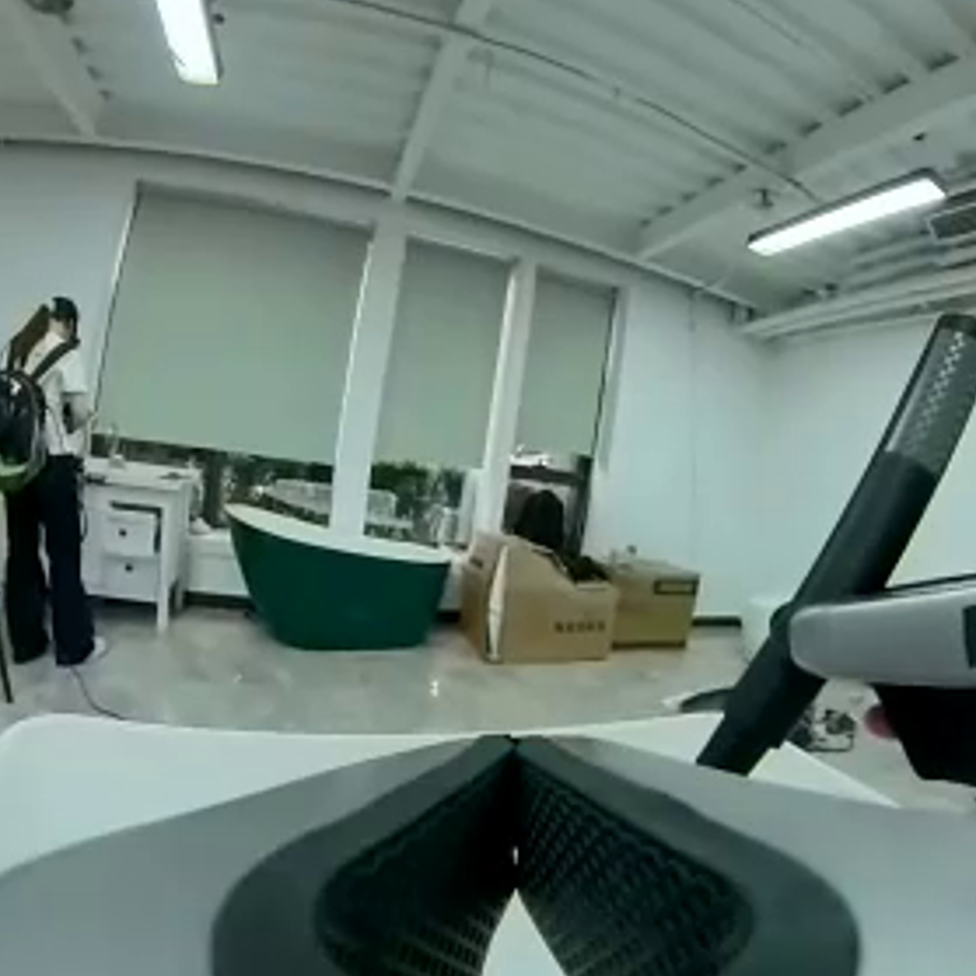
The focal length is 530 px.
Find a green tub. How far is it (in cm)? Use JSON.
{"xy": [337, 575], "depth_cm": 246.9}
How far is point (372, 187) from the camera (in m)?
2.998
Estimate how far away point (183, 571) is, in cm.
276.2
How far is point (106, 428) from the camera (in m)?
2.663
